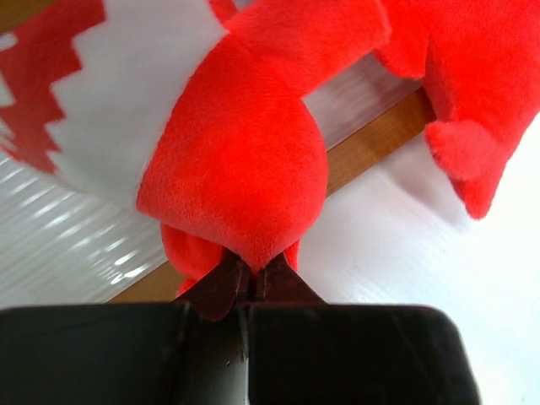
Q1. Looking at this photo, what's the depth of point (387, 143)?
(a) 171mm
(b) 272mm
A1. (a) 171mm

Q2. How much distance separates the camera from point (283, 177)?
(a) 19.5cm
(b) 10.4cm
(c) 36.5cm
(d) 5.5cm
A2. (b) 10.4cm

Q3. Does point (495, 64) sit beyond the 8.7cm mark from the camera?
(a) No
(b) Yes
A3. (b) Yes

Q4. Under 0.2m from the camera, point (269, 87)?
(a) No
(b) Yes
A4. (b) Yes

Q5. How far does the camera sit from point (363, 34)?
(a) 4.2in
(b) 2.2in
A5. (a) 4.2in

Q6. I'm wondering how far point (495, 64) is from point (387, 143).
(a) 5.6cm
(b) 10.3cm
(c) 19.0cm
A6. (a) 5.6cm

